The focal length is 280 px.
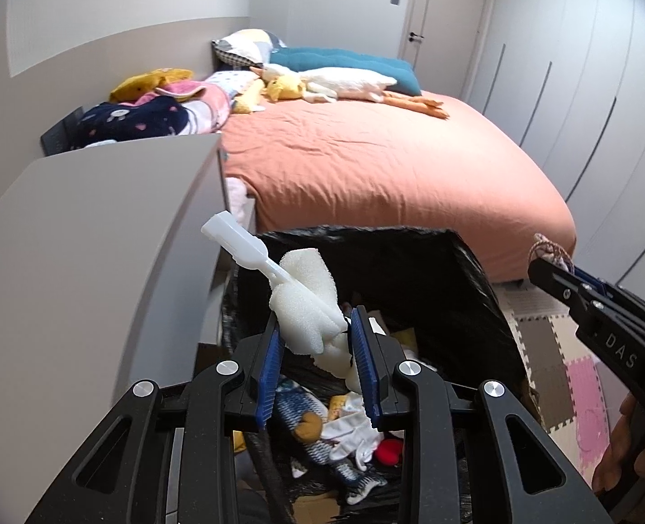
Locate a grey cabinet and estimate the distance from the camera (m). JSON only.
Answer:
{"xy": [91, 254], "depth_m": 0.207}

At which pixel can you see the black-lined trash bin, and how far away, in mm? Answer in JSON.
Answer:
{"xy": [467, 273], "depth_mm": 353}

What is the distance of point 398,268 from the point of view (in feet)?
1.325

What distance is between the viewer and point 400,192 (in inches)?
33.63

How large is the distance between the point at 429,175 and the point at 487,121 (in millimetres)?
1179

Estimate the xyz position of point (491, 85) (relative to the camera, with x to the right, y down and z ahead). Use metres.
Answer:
(1.789, -1.823, 2.084)

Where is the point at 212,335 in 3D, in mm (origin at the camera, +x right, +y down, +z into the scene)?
(-211, 144, 496)

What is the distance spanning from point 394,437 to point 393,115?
54.31 inches

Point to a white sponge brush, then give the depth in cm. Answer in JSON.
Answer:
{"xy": [301, 306], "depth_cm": 11.5}

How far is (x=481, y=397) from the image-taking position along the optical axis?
6.3 cm

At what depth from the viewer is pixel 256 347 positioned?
0.302ft

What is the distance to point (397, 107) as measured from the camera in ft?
4.507

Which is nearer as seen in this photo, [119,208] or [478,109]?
[119,208]

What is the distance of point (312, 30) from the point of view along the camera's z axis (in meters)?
2.043

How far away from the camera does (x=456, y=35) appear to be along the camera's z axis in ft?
6.576

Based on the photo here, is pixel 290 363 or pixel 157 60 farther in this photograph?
pixel 157 60

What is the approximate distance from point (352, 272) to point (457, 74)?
3.276 m

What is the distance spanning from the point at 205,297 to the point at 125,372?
0.731 ft

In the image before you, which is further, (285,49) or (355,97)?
(285,49)

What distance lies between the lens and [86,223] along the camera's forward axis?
0.232m
